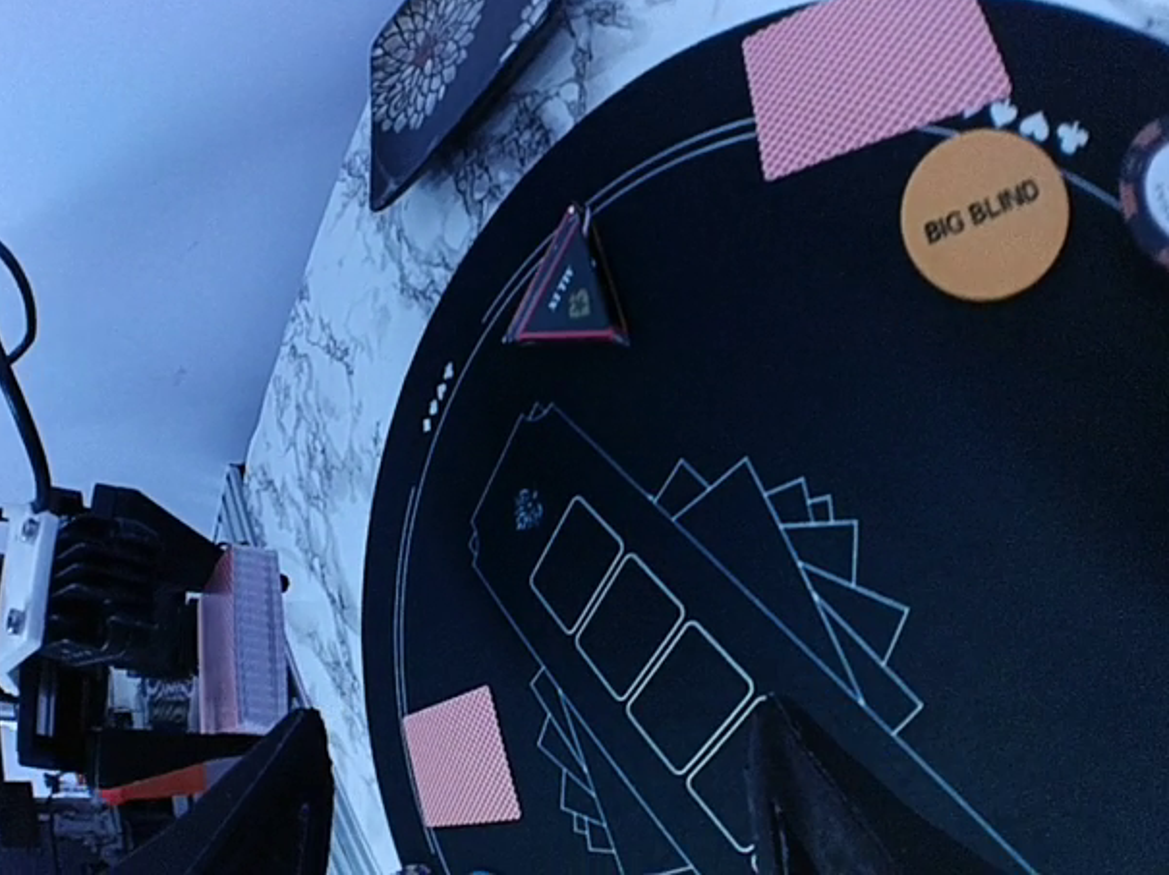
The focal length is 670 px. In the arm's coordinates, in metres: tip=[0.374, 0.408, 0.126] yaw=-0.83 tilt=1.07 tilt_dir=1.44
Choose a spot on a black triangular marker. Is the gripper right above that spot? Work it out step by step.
Black triangular marker: pixel (570, 304)
Going straight down, the gripper lands at: (844, 662)
Offset right in the picture ≈ -0.097 m
Offset up in the picture ≈ 0.138 m
Picture right, in the arm's axes = (cos(yaw), sin(yaw)) = (cos(-0.83), sin(-0.83)) = (0.675, -0.738)
Picture up, in the arm's axes = (-sin(yaw), cos(yaw)) = (0.738, 0.675)
Move = offset right × picture right + offset up × picture up = -0.097 × (0.675, -0.738) + 0.138 × (0.738, 0.675) = (0.036, 0.165) m
Target = tip + move = (0.374, 0.408) + (0.036, 0.165) = (0.410, 0.573) m
Length of the move = √(0.036² + 0.165²) = 0.169 m
Lined up (within 0.02 m)? 0.169 ≥ 0.02, so no
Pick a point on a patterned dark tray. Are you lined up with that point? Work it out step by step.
Patterned dark tray: pixel (470, 20)
Going straight down, the gripper lands at: (844, 662)
Offset right in the picture ≈ -0.172 m
Offset up in the picture ≈ 0.372 m
Picture right, in the arm's axes = (cos(yaw), sin(yaw)) = (cos(-0.83), sin(-0.83)) = (0.675, -0.738)
Picture up, in the arm's axes = (-sin(yaw), cos(yaw)) = (0.738, 0.675)
Move = offset right × picture right + offset up × picture up = -0.172 × (0.675, -0.738) + 0.372 × (0.738, 0.675) = (0.158, 0.378) m
Target = tip + move = (0.374, 0.408) + (0.158, 0.378) = (0.532, 0.786) m
Length of the move = √(0.158² + 0.378²) = 0.410 m
Lined up (within 0.02 m)? 0.410 ≥ 0.02, so no
